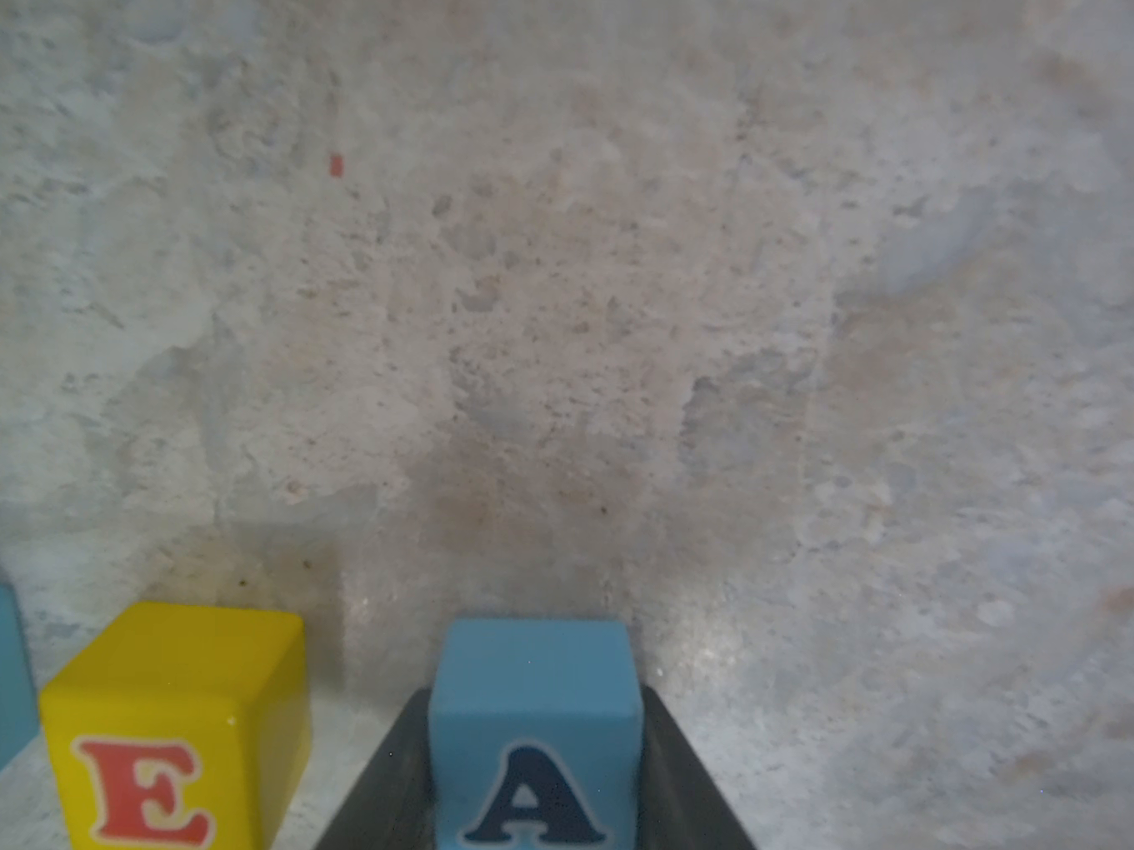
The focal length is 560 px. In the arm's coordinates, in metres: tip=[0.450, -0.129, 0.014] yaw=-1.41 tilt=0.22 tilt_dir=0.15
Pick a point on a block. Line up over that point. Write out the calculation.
Block: at (528, 737)
Where the gripper would land: (539, 705)
Gap right in the picture ≈ -0.001 m
Gap up in the picture ≈ 0.013 m (measured parallel to the ground, though from here the point appears below the landing spot)
Picture right, in the arm's axes = (cos(yaw), sin(yaw)) = (cos(-1.41), sin(-1.41)) = (0.160, -0.987)
Picture up, in the arm's axes = (-sin(yaw), cos(yaw)) = (0.987, 0.160)
Move = gap right × picture right + gap up × picture up = -0.001 × (0.160, -0.987) + 0.013 × (0.987, 0.160) = (0.013, 0.003) m
New position = tip + move = (0.450, -0.129) + (0.013, 0.003) = (0.463, -0.126) m
Length of the move = √(0.013² + 0.003²) = 0.013 m
Already lined up (within 0.02 m)? 0.013 < 0.02, so yes
